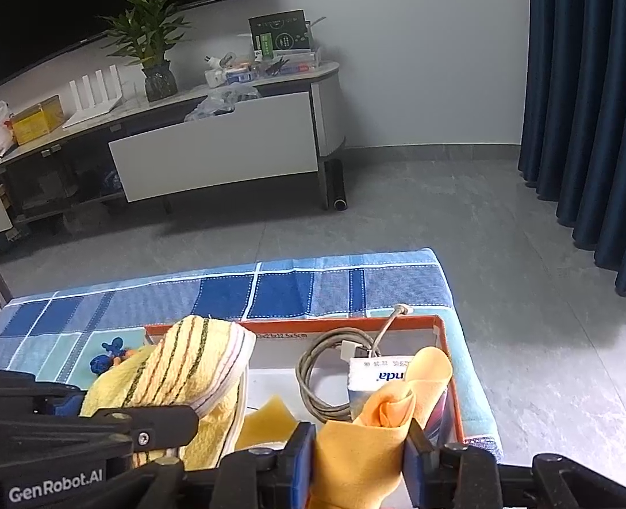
How far does the orange cloth at x=368, y=443 sit from the spot at pixel x=50, y=126? Measure in cm. Number only. 179.4
How far does the spot at pixel x=206, y=283 sit from the spot at pixel x=325, y=264? Measure in cm. Number only. 12.9
How far does the spot at pixel x=122, y=456 sit from the spot at pixel x=456, y=184? Measure in cm. Number only. 150.8
How far does the spot at pixel x=607, y=375 sit from the spot at pixel x=123, y=295? Measure in cm. Number only. 87.3
Estimate the distance from the camera to the orange cloth at x=368, y=443. Measure in cm. Number only. 11.2
Compute the depth of the spot at pixel x=206, y=283 in camera coordinates. Measure in cm. Number only. 45.2
How much more distant than the spot at pixel x=607, y=375 is the spot at pixel x=50, y=126? Measure in cm. Number only. 73.1
